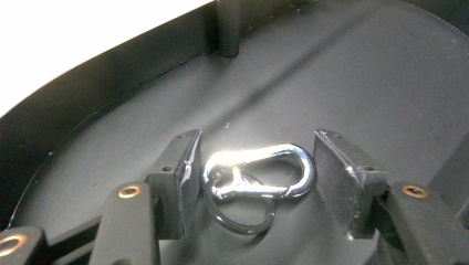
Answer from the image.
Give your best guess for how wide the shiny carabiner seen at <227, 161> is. 0.019 m
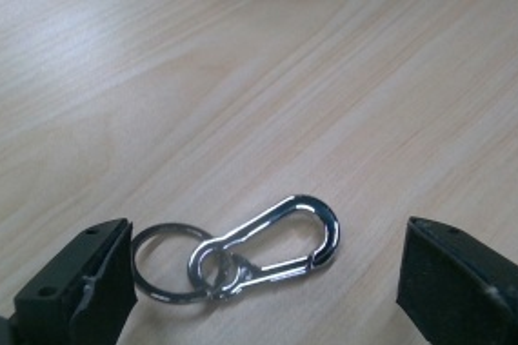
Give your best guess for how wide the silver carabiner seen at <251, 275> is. 0.022 m
